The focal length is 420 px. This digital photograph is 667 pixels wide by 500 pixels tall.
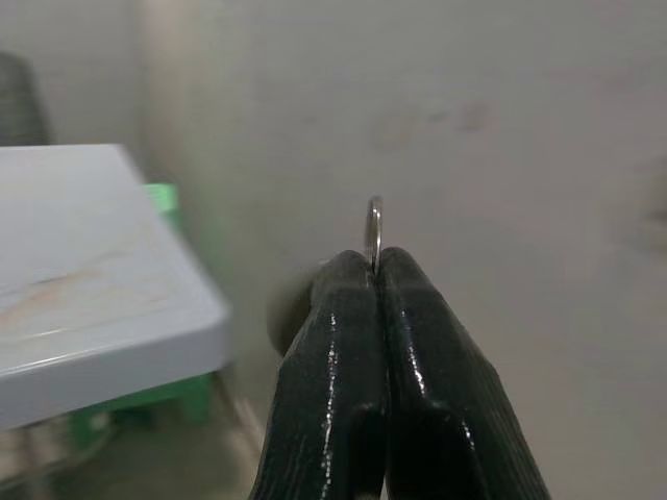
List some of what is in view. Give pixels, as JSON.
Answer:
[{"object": "thin silver key ring", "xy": [375, 229]}]

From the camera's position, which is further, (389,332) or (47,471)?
(47,471)

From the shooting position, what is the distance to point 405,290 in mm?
75

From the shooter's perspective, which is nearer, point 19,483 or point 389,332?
point 389,332

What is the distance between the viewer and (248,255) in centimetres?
91.0

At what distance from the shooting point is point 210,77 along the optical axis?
3.084 ft

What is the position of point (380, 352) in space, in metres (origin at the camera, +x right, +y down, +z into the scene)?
(0.007, 0.016, 0.065)

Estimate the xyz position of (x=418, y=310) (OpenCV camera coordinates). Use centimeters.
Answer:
(1.4, 1.1, 7.0)

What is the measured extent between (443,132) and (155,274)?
0.276m

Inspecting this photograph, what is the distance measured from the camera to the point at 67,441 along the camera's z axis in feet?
3.000

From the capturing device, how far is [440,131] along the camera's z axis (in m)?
0.380

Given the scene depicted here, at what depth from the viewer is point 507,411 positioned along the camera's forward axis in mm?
61

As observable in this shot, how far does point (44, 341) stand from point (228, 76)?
712 millimetres

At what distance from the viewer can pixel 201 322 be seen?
28.9 cm

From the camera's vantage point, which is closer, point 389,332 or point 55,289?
point 389,332

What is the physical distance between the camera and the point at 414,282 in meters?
0.078

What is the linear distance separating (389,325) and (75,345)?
10.12 inches
